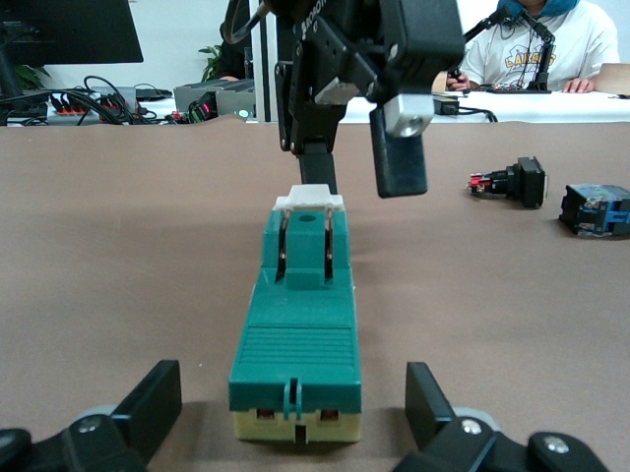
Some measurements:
What is the distance between the load switch seen at 300,328 and the point at 372,124, measured point to point? (in centimetres) Answer: 10.3 centimetres
How far away from the viewer does the load switch seen at 300,328 sit? (in centimetres) Answer: 14.5 centimetres
As seen in the photo, which lies farther from the camera: the point at 614,198 or the point at 372,124? Answer: the point at 614,198
